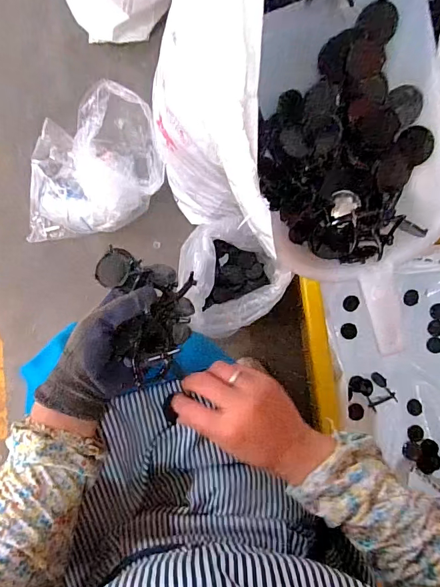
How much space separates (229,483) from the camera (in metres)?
0.42

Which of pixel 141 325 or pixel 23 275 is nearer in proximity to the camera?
pixel 141 325

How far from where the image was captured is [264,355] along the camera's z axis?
0.93 metres

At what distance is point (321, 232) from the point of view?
0.42 meters

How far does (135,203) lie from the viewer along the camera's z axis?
0.89 meters

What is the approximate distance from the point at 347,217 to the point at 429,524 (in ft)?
0.94

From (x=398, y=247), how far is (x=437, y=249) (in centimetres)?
51.0

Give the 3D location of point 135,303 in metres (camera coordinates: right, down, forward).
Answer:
(-0.081, 0.011, 0.368)

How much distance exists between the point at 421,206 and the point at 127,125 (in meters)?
0.70

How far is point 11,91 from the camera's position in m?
0.99

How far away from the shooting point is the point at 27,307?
35.88 inches

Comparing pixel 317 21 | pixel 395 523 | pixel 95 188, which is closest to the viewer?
pixel 395 523

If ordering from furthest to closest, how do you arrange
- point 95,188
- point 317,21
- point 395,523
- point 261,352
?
point 261,352 → point 95,188 → point 317,21 → point 395,523

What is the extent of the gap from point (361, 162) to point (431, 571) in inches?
14.58

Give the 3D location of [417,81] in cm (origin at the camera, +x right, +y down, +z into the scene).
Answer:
(17.6, -19.0, 40.3)

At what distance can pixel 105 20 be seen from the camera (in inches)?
38.99

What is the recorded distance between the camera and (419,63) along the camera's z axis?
1.307 ft

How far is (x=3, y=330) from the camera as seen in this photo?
893mm

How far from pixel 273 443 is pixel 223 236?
0.35 metres

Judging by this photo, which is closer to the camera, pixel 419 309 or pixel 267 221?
pixel 267 221

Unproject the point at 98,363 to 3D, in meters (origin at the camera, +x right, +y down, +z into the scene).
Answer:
(-0.115, 0.067, 0.362)

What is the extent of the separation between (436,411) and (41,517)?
856mm
